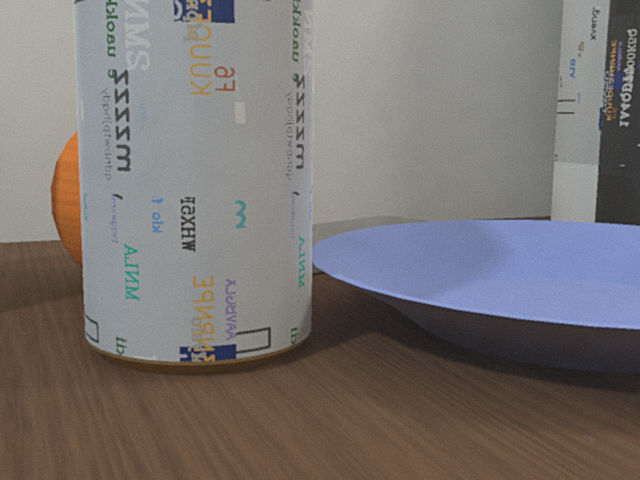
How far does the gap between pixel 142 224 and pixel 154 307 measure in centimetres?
2.1

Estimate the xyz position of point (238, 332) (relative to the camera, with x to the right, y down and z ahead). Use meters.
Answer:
(-0.021, 0.024, 0.207)

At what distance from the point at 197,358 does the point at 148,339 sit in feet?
0.044

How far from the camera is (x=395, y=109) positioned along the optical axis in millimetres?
485

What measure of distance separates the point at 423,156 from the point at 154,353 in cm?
32.2

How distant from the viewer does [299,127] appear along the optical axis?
21.3 centimetres

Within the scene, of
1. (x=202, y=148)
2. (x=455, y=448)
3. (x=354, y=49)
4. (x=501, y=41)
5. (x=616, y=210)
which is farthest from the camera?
(x=501, y=41)

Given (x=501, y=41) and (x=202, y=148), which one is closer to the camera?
(x=202, y=148)

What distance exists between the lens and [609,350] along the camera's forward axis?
202 millimetres

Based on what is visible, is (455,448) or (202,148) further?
(202,148)

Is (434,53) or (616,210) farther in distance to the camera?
(434,53)

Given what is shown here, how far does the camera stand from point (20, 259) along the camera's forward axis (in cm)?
36.6

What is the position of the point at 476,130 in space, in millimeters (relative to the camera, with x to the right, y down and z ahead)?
(100, -70, 510)

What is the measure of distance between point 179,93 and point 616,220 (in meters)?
0.258

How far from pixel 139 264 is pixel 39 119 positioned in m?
0.238

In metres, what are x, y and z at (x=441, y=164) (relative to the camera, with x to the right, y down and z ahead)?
(0.077, -0.048, 0.503)

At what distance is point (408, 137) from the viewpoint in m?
0.491

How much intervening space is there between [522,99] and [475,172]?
2.28 inches

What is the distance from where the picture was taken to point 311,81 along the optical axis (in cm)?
22.0

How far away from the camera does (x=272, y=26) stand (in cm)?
20.0

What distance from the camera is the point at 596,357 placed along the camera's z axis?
8.16 inches

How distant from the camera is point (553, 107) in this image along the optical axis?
53.0 cm

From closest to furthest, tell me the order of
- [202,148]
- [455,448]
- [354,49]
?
[455,448]
[202,148]
[354,49]
